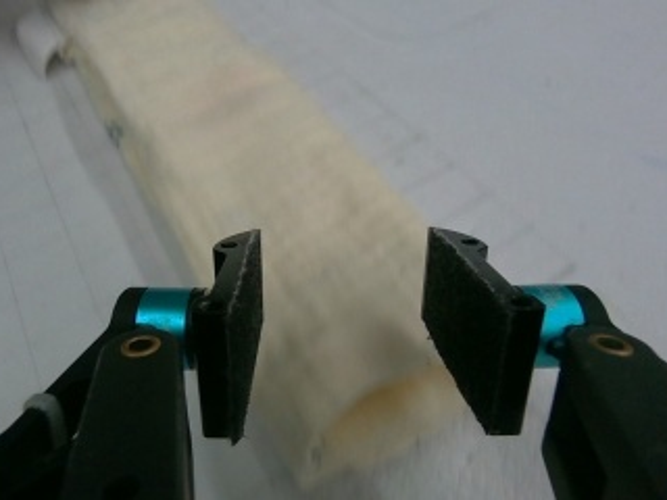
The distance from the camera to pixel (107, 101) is 0.203 m.
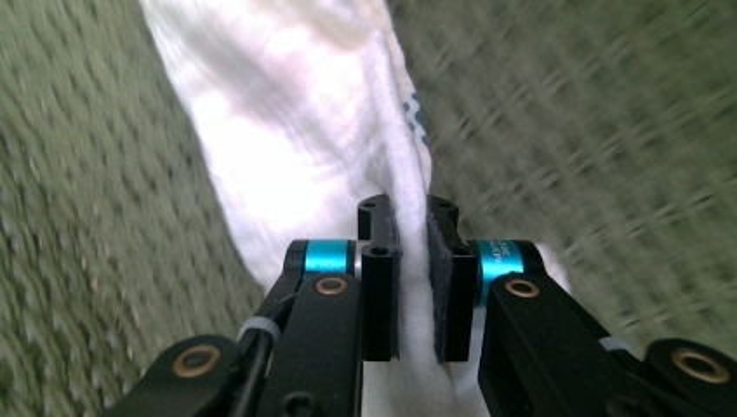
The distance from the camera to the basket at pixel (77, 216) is 0.161 m.
